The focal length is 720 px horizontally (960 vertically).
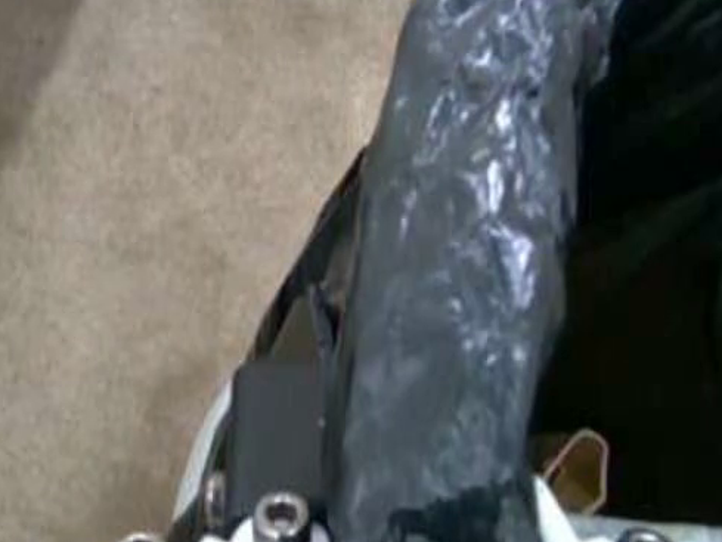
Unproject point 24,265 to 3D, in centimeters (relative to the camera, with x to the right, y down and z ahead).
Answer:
(-29.6, -0.5, 60.4)

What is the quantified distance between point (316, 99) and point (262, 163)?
0.114 meters

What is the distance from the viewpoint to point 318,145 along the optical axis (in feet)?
2.690

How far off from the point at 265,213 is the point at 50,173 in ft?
0.696

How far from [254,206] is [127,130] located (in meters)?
0.141

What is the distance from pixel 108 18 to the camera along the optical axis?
779mm

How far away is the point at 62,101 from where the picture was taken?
70.3 centimetres

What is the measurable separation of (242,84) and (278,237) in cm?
16.2

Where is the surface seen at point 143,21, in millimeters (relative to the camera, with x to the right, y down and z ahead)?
(-244, -209, 798)

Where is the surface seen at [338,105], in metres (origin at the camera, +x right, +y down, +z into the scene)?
(-0.029, -0.144, 0.862)

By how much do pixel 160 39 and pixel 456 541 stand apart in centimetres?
78.7

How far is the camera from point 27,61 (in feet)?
2.323

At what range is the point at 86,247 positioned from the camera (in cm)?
63.7

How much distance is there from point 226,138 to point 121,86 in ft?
0.381

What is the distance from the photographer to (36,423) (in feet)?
1.784

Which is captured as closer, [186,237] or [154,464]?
[154,464]

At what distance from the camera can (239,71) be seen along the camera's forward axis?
0.823m

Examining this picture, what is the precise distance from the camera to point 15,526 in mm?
502

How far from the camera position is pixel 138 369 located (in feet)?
1.977
